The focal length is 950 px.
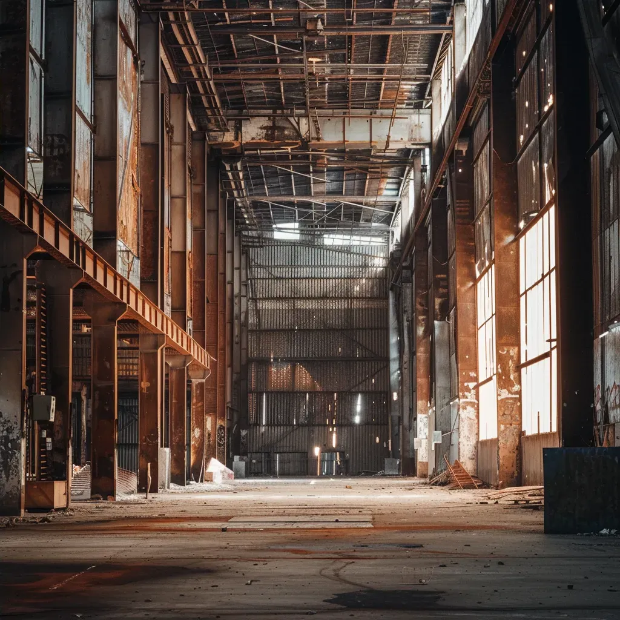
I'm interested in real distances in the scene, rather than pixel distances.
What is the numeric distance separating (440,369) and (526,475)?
1184cm

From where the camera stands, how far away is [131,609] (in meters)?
5.50

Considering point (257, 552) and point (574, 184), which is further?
point (574, 184)

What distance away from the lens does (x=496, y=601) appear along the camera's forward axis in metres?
5.61

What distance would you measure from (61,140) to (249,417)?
31490 millimetres

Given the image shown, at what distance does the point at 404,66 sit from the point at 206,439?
15.3 m

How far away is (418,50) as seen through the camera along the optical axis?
29.9 metres

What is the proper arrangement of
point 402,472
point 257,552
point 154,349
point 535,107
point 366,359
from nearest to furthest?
1. point 257,552
2. point 535,107
3. point 154,349
4. point 402,472
5. point 366,359

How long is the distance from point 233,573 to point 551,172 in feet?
40.8

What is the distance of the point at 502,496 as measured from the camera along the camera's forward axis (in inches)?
692

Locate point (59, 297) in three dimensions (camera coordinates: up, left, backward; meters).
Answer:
(0.21, 4.33, -16.39)

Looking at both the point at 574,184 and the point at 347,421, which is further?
the point at 347,421

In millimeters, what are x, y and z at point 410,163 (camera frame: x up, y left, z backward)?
(5677, -3875, -36719)

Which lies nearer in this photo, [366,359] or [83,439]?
[83,439]

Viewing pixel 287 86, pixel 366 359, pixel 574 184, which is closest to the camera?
pixel 574 184

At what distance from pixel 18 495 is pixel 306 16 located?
17.6 metres

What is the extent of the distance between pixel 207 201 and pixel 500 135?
17576 millimetres

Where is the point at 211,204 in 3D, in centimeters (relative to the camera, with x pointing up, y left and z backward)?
(413, 390, -3738)

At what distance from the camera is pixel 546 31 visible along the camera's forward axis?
58.1 feet

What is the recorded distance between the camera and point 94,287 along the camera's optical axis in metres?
18.5

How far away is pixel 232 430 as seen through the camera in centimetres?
4619

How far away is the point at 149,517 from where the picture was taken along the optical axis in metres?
14.3

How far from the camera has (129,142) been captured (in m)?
23.4
